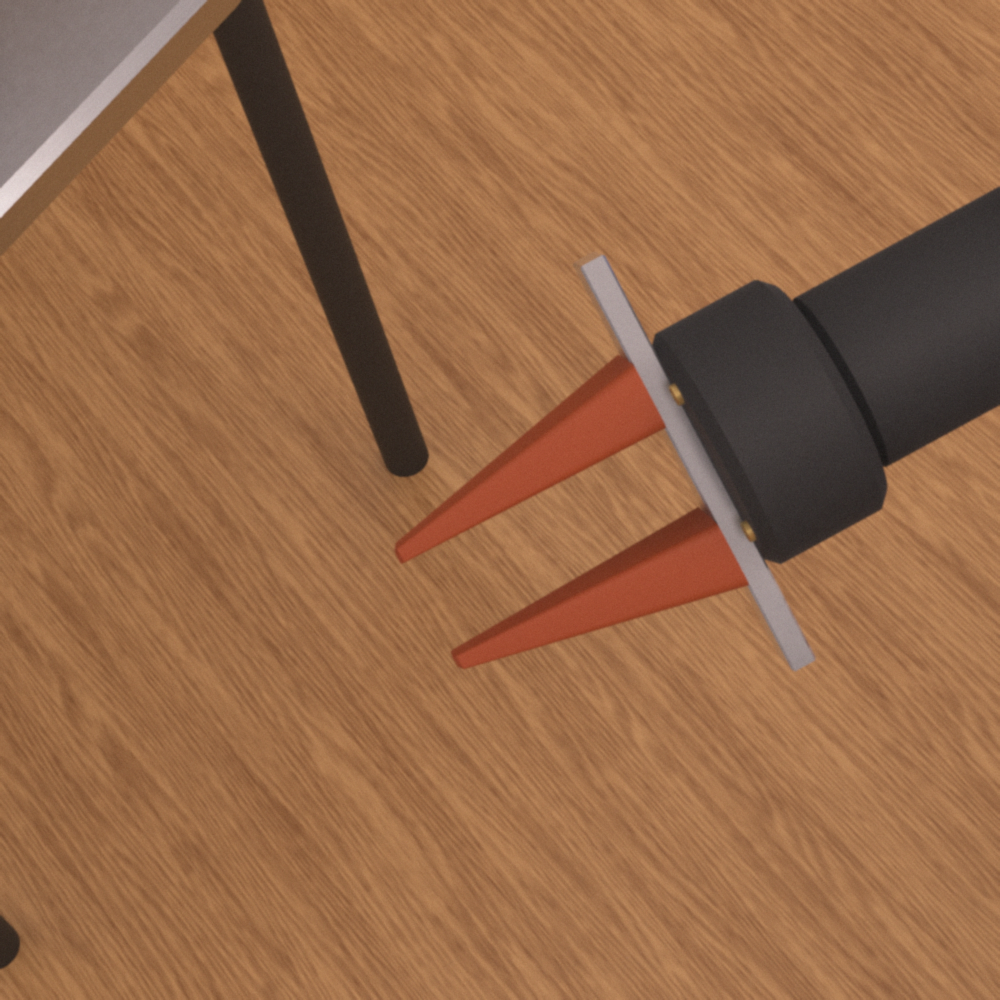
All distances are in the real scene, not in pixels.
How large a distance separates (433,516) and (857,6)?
1168 millimetres

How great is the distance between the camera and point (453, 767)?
1394 mm

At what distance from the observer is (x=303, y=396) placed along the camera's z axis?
1542mm

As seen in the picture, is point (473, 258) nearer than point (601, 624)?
No

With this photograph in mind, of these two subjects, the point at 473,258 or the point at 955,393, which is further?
the point at 473,258

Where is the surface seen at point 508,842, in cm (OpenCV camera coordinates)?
(0.5, 19.1, 136.5)

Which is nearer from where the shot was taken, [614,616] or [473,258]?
[614,616]

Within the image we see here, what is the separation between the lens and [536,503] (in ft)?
4.83

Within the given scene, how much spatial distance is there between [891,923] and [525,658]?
10.36 inches

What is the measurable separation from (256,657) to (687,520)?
92.9 cm

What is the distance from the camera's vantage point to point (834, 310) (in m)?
0.53

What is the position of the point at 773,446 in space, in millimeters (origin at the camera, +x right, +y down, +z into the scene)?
(57, -11, 511)

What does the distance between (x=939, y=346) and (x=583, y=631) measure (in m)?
0.10

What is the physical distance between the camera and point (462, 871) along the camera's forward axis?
4.466 feet

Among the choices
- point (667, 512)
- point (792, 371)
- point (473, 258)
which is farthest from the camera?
point (473, 258)

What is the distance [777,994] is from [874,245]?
1.602ft

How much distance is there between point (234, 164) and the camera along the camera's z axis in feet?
5.40

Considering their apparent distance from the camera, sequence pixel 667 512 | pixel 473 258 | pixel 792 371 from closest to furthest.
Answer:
pixel 792 371, pixel 667 512, pixel 473 258

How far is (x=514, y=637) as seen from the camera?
53.6cm

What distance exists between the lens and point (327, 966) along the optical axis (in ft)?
4.42

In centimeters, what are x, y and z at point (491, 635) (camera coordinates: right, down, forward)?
(-0.2, 3.0, 53.9)

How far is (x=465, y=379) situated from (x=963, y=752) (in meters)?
0.39

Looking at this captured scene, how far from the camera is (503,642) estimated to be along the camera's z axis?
53.6cm
